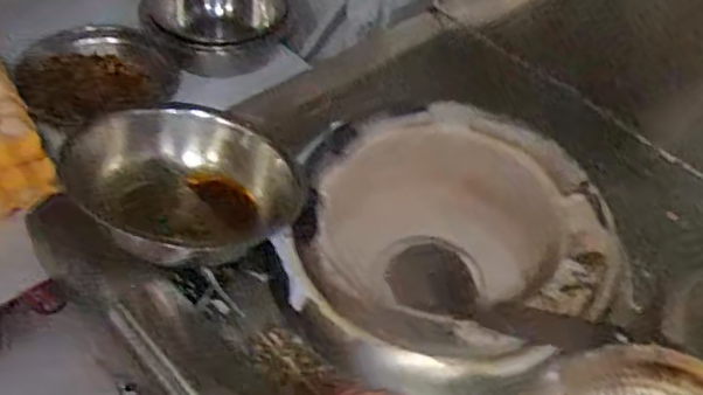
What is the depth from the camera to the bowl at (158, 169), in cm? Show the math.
Edges: (62, 184), (302, 184)
True size across the line of sight ≈ 28.8 cm
Apparent size = 302 - 62 = 240 px
Focal length ≈ 720 px
Distance = focal length · true size / apparent size = 720 · 28.8 / 240 = 86.4 cm
